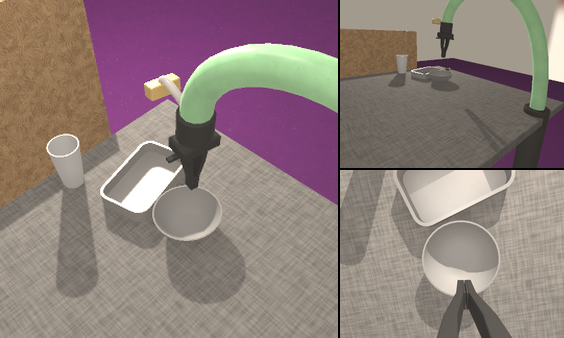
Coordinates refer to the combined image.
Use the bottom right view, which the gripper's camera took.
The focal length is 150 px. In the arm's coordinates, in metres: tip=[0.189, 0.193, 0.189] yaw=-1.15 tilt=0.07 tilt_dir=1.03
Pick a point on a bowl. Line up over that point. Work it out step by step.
Bowl: pixel (460, 256)
Spot straight below the gripper: (462, 262)
Gap right in the picture ≈ -0.004 m
Gap up in the picture ≈ 0.014 m
Picture right, in the arm's axes = (cos(yaw), sin(yaw)) = (cos(-1.15), sin(-1.15)) = (0.408, -0.913)
Picture up, in the arm's axes = (-sin(yaw), cos(yaw)) = (0.913, 0.408)
Move = gap right · picture right + gap up · picture up = -0.004 · (0.408, -0.913) + 0.014 · (0.913, 0.408) = (0.011, 0.009) m
Target = tip + move = (0.189, 0.193) + (0.011, 0.009) = (0.200, 0.202) m
Distance to move = √(0.011² + 0.009²) = 0.014 m
Lined up before moving (within 0.02 m)? 0.014 < 0.02, so yes
